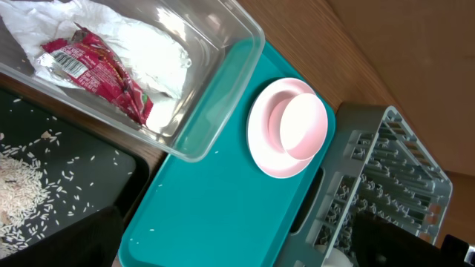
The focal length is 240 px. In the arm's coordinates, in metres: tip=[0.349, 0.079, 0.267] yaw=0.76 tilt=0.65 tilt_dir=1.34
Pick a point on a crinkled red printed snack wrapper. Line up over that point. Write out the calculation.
Crinkled red printed snack wrapper: pixel (82, 56)
Where the gripper would land: (129, 137)
Offset right in the picture ~ -0.049 m
Offset up in the picture ~ 0.092 m
Picture right, in the arm's axes = (cos(yaw), sin(yaw)) = (cos(0.76), sin(0.76)) = (0.725, 0.689)
Picture up, in the arm's axes = (-sin(yaw), cos(yaw)) = (-0.689, 0.725)
Move = offset right * picture right + offset up * picture up = -0.049 * (0.725, 0.689) + 0.092 * (-0.689, 0.725) = (-0.099, 0.033) m
Target = tip + move = (0.349, 0.079) + (-0.099, 0.033) = (0.250, 0.112) m
Distance to move = sqrt((-0.099)**2 + 0.033**2) = 0.104 m
Lined up already (within 0.02 m)? 0.104 >= 0.02, so no
